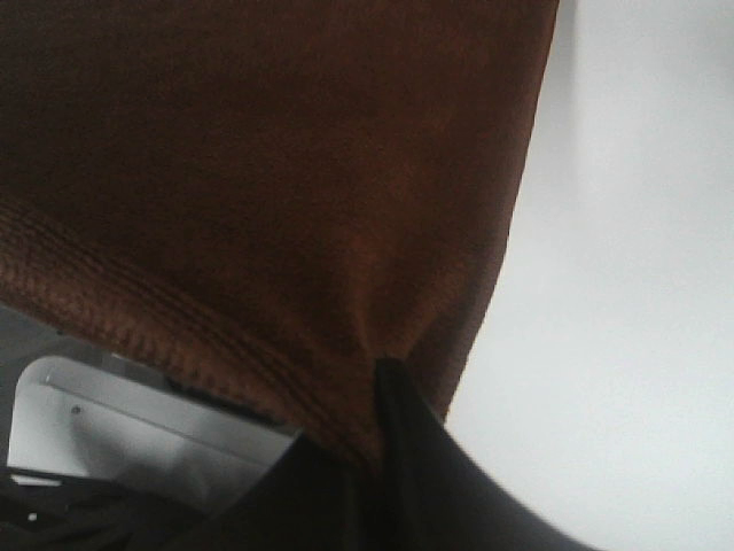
### which one is more distant the spot at (156, 481) or the spot at (549, 276)
The spot at (156, 481).

### how far away is the spot at (561, 311) from the camera in this shot
Measure in meters. Roughly is fine.
Approximately 0.32 metres.

### Tell me how far into the scene the spot at (335, 479) sits, measured from the camera. Measure in meters. Roughly is fine.
Approximately 0.08 metres.

### i need the depth for the spot at (512, 515)
Measure in meters. Roughly is fine.
Approximately 0.07 metres.

### Not the pixel distance, the real one: how far is the spot at (335, 479) from the spot at (549, 276) (meters)? Roughly is fine.
Approximately 0.27 metres.

### i need the depth for the spot at (411, 460)
Measure in meters. Roughly is fine.
Approximately 0.08 metres.

